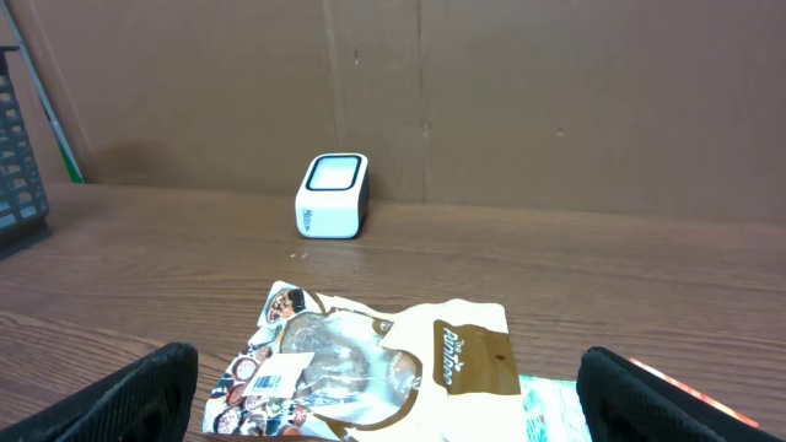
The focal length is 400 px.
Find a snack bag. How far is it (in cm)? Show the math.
Location: (348, 372)
Opposite edges: (237, 357), (515, 372)
Span in pixels = sqrt((515 - 237)^2 + (372 - 357)^2) = 278 px
Real span ≈ 22.1 cm
Depth = focal length * real span / span in pixels = 400 * 22.1 / 278 = 31.8 cm
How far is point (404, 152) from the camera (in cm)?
63.7
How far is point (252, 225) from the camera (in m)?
0.622
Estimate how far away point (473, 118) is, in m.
0.580
